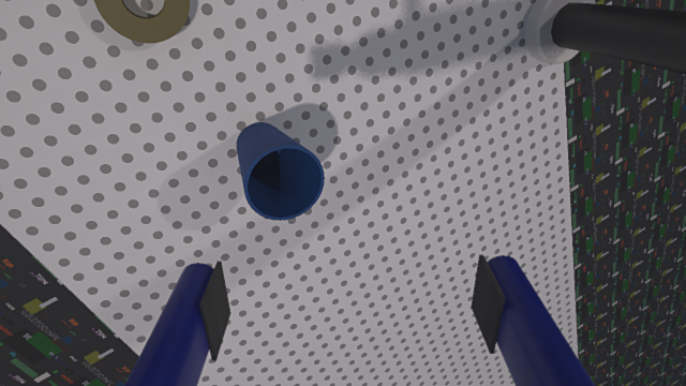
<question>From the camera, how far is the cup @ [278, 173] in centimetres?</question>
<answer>42.9 cm</answer>
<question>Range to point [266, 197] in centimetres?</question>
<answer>39.1 cm</answer>
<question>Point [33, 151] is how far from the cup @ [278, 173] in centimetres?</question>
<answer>21.0 cm</answer>
